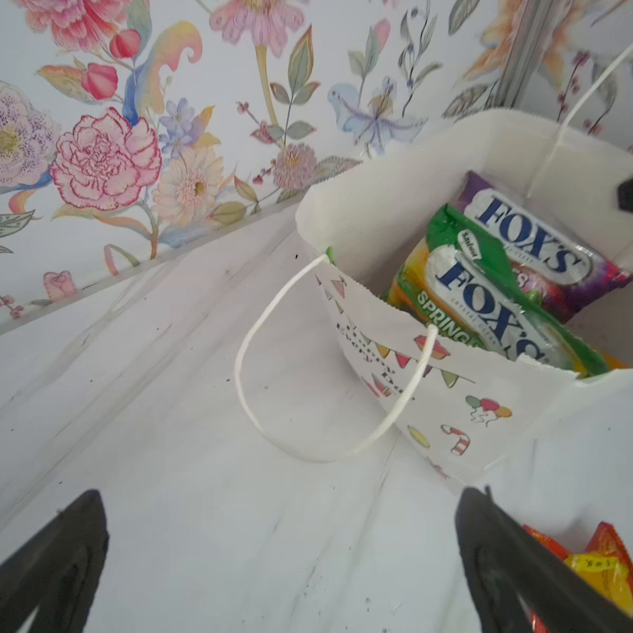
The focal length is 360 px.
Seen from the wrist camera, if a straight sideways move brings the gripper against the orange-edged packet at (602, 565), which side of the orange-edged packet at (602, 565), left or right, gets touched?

Left

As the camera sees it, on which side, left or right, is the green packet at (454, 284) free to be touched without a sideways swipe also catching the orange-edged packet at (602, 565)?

Left

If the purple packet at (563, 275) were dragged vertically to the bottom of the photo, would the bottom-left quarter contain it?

No

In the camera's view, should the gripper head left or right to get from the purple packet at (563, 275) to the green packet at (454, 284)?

Left

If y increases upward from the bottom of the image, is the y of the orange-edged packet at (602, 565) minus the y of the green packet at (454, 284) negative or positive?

Negative

